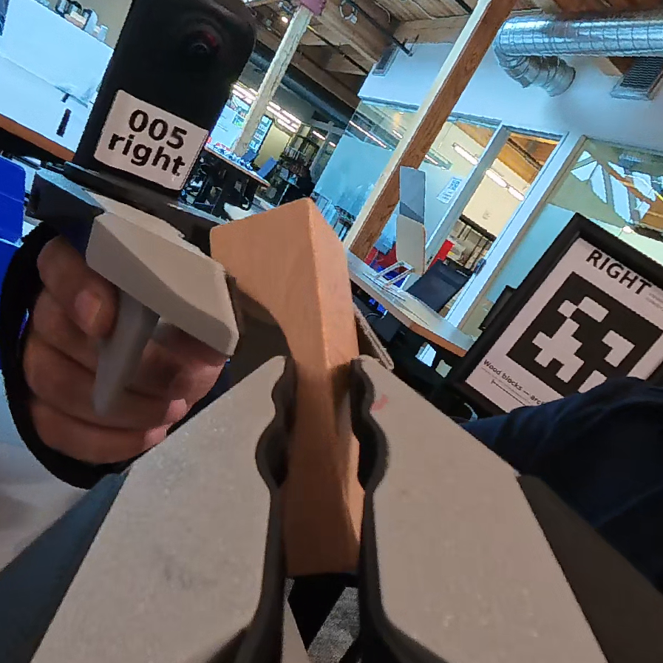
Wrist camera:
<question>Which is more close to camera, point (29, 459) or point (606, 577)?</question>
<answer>Point (606, 577)</answer>
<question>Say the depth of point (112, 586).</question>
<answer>7.1 cm</answer>
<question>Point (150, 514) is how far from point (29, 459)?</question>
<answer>28.3 cm</answer>
